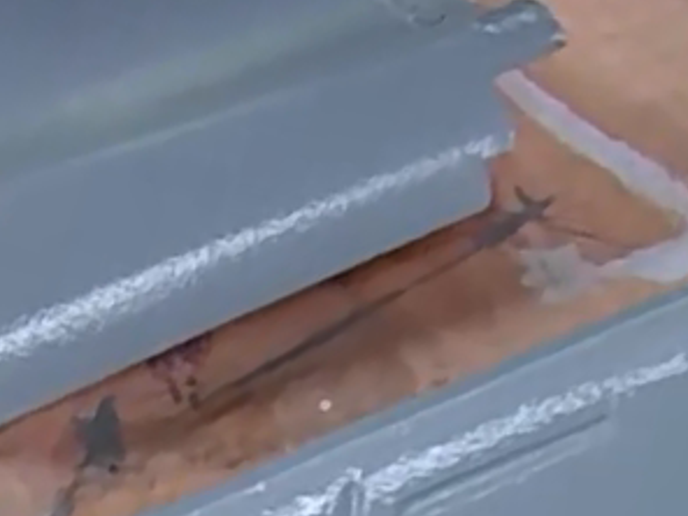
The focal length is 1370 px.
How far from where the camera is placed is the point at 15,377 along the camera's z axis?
0.573 metres

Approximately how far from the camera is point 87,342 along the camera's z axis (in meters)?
0.580

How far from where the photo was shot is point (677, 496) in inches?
17.57

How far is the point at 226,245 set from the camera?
0.594 metres

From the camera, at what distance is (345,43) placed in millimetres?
679

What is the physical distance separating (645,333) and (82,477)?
228 mm

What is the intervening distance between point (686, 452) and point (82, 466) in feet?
0.779

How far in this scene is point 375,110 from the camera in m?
0.635

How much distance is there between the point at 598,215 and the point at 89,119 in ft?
0.829

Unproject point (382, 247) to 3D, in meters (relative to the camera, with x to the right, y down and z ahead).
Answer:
(0.017, -0.005, 0.606)

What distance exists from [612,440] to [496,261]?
161 mm

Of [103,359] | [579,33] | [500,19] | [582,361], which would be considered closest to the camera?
[582,361]

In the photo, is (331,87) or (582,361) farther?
(331,87)

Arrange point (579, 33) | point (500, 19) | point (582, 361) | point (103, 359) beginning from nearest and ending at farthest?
1. point (582, 361)
2. point (103, 359)
3. point (500, 19)
4. point (579, 33)

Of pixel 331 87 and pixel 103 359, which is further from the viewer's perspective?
pixel 331 87

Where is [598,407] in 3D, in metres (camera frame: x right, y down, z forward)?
(0.085, 0.050, 0.451)

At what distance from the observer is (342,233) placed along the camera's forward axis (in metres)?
0.601

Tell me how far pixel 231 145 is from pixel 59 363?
0.439 feet

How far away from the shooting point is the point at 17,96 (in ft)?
2.308

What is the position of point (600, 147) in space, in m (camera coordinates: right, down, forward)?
(0.123, -0.053, 0.648)

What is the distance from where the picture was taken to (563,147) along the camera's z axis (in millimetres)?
645

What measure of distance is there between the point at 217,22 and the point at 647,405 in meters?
0.346

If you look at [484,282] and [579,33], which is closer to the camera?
[484,282]
